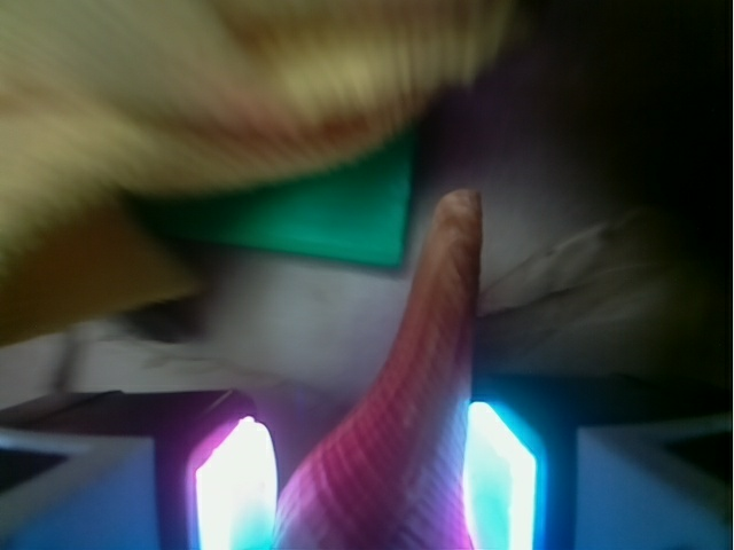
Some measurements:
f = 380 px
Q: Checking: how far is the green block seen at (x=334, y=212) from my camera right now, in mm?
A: 79 millimeters
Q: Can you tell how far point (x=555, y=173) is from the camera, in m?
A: 0.079 meters
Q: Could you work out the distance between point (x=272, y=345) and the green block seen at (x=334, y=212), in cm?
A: 3.8 centimeters
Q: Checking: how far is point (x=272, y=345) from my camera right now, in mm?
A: 94 millimeters
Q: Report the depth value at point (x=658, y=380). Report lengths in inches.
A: 3.1 inches
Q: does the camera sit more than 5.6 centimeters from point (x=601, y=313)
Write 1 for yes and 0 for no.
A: 1
